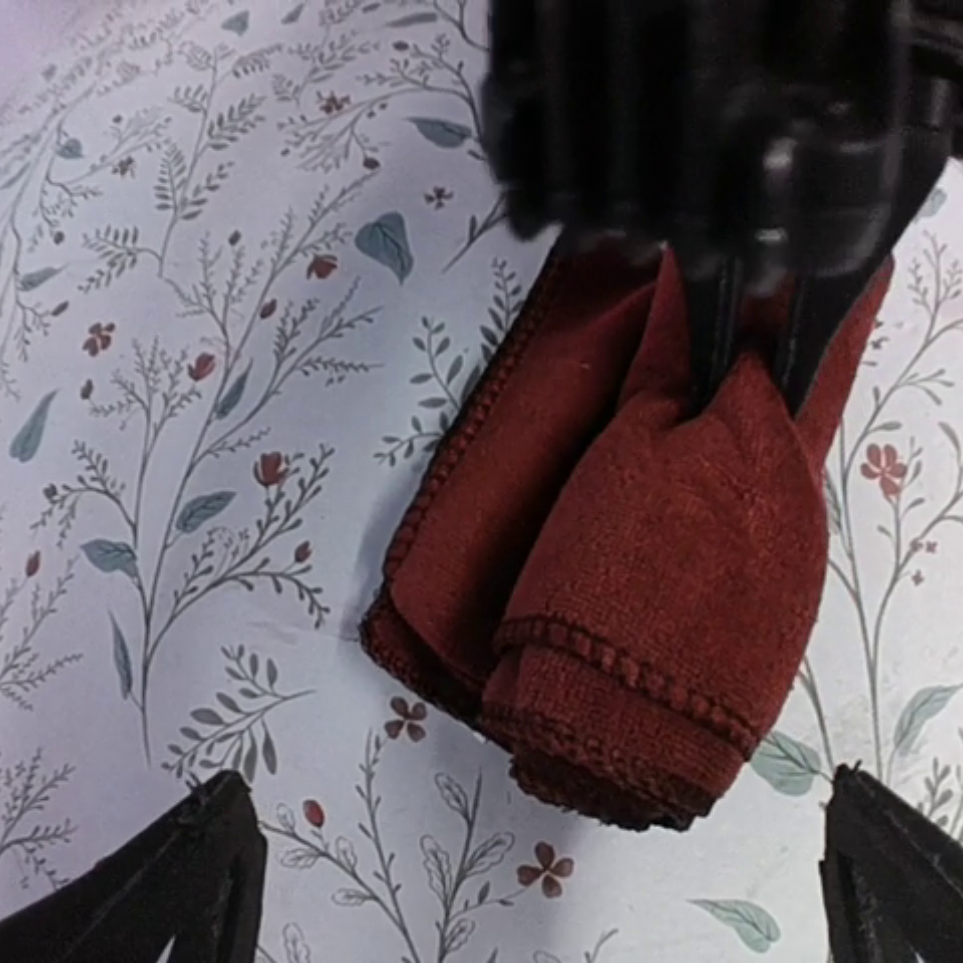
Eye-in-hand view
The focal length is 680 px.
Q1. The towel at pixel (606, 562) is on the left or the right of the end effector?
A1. right

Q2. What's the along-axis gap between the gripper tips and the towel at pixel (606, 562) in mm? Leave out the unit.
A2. 43

